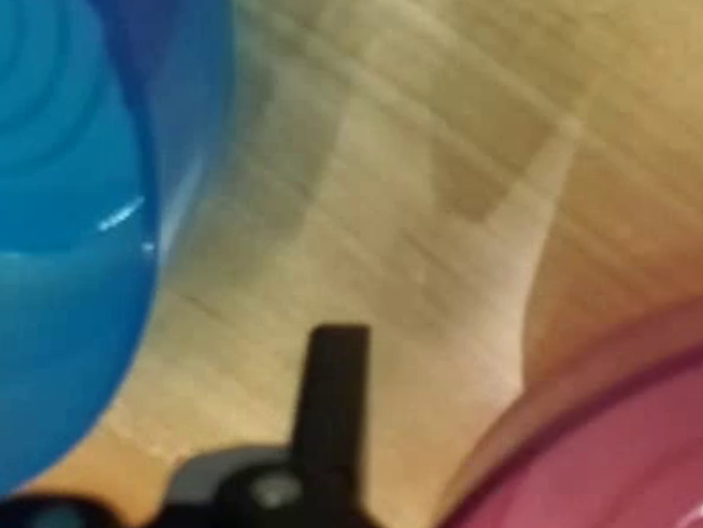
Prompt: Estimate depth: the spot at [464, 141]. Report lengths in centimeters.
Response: 17.2 cm

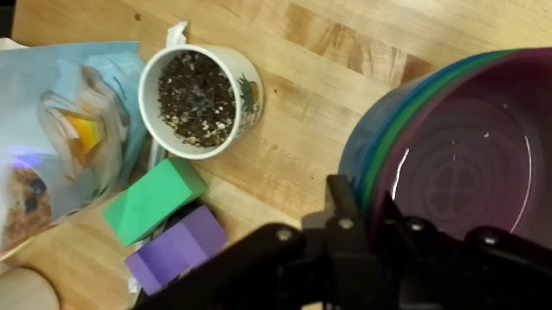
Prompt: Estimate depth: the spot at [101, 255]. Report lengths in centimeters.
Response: 45.8 cm

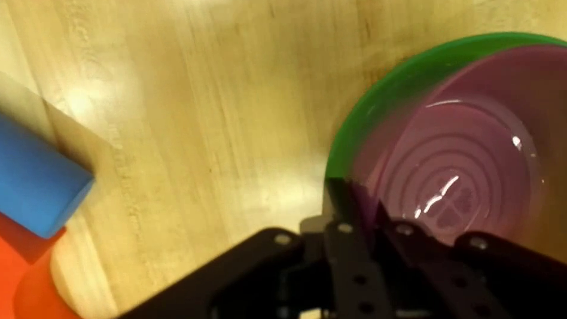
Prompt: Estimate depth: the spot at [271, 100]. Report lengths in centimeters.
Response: 21.6 cm

